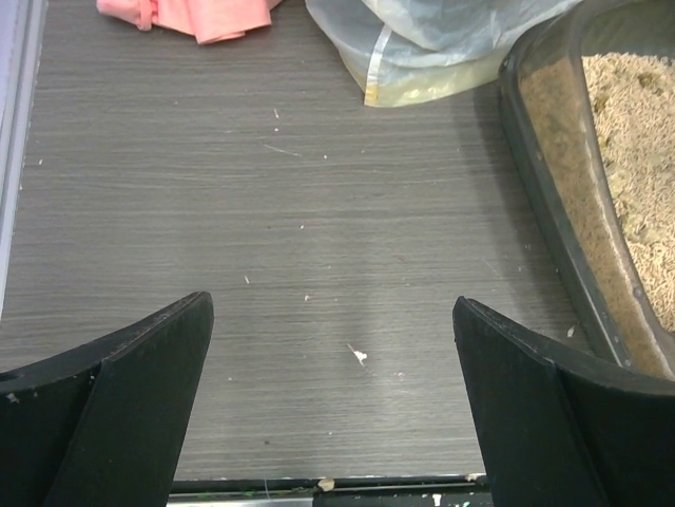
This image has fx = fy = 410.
Taking depth into account, the table @ x=359, y=354 and the surface at x=442, y=112 are 0.247 m apart.
From where the picture was taken, the table @ x=359, y=354 is about 0.359 m away.
The surface at x=207, y=436 has a depth from the camera of 0.345 m.
Checking the surface at x=269, y=94 against the surface at x=621, y=260, the farther from the camera turns out to be the surface at x=269, y=94.
Straight-line distance, the surface at x=187, y=421 to the surface at x=217, y=380: 0.246 m.
In camera coordinates, the surface at x=521, y=208 has a depth of 0.387 m.
Of the surface at x=187, y=421 and the surface at x=217, y=380, the shallower in depth is the surface at x=187, y=421.
